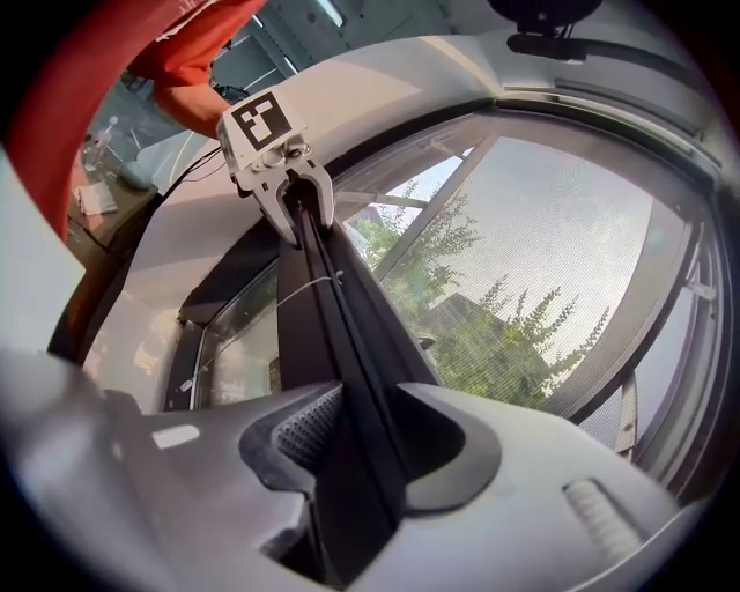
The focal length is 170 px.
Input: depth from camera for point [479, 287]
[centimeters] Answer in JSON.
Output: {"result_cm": 40.8}
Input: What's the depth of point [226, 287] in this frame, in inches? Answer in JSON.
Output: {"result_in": 19.3}
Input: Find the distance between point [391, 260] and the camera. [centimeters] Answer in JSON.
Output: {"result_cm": 64.3}
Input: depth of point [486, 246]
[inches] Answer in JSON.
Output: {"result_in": 16.2}
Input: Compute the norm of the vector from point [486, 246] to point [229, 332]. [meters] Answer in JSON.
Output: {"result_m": 0.953}
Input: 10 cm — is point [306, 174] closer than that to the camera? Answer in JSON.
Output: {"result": false}
